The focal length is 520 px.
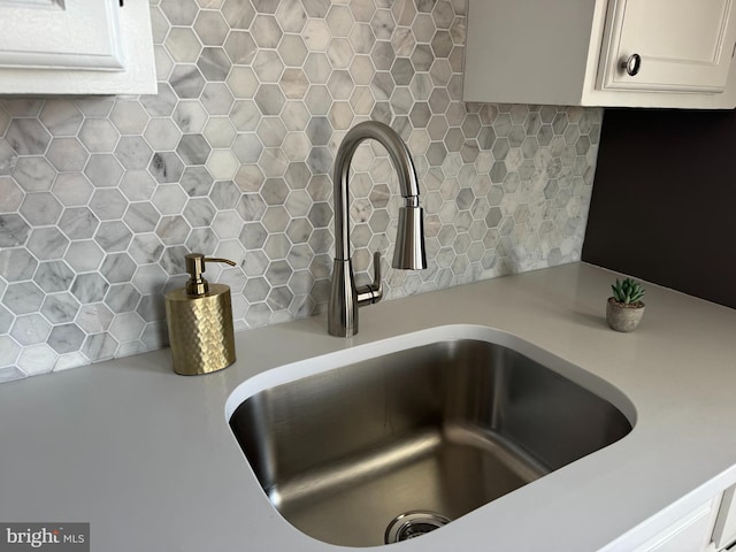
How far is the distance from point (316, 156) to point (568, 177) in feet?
2.49

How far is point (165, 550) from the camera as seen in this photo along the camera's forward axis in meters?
0.56

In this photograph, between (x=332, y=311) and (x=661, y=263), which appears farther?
(x=661, y=263)

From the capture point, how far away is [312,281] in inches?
44.1

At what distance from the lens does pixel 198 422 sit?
781 millimetres

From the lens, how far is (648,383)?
2.94ft

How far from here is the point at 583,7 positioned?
0.87 meters

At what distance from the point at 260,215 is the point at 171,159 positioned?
192 mm

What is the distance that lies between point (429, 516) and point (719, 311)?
845mm

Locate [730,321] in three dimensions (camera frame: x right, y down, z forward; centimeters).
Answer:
(82, 10, 117)

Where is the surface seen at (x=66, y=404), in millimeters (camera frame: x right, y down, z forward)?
(-479, 203, 827)

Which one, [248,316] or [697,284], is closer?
[248,316]

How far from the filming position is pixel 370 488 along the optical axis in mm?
1005

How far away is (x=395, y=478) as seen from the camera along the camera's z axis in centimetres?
103

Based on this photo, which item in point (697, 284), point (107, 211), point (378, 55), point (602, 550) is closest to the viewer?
point (602, 550)

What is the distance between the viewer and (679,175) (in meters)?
1.29

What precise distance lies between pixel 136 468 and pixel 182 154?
52 centimetres

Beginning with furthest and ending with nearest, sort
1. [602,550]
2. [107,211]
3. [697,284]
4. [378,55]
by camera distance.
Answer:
[697,284] > [378,55] > [107,211] > [602,550]

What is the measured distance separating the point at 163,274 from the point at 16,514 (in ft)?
1.49

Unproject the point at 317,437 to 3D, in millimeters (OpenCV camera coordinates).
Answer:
(-96, 310, 1002)

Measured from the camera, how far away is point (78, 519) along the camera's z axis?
0.60 m

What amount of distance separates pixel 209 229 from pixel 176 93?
243 mm
